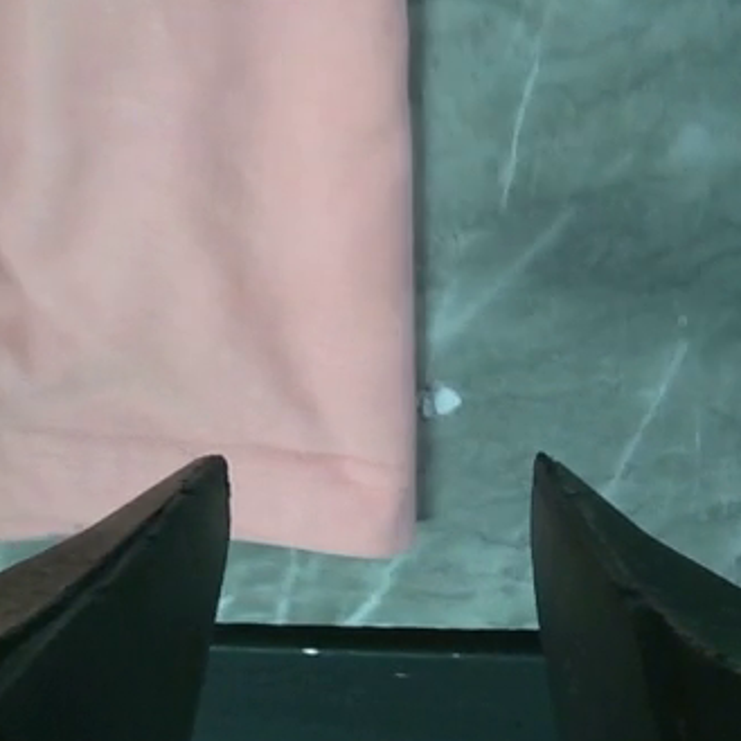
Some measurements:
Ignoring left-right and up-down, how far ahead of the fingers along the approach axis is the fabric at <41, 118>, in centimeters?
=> 9
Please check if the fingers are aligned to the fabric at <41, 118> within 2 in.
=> No.
